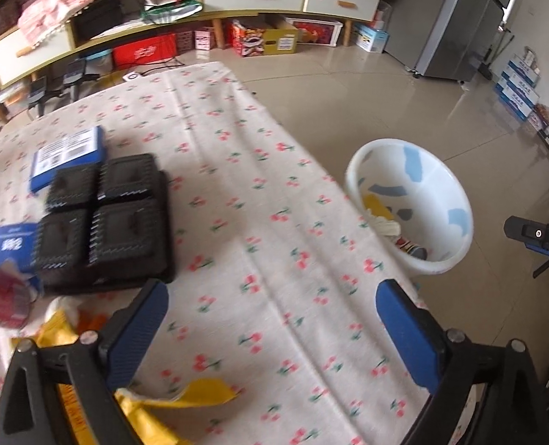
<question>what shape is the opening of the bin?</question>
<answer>the opening of the bin is round.</answer>
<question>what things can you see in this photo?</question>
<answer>there's a table with a patterned cloth, a black container with four sections, some blue boxes, yellow packaging, a white bin and more boxes in the background.</answer>
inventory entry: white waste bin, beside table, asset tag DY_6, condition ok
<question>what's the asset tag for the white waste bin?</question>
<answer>it's DY_6</answer>
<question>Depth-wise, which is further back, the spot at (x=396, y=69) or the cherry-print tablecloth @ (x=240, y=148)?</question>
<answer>spot at (x=396, y=69)</answer>
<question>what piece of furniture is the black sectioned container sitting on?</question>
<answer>table</answer>
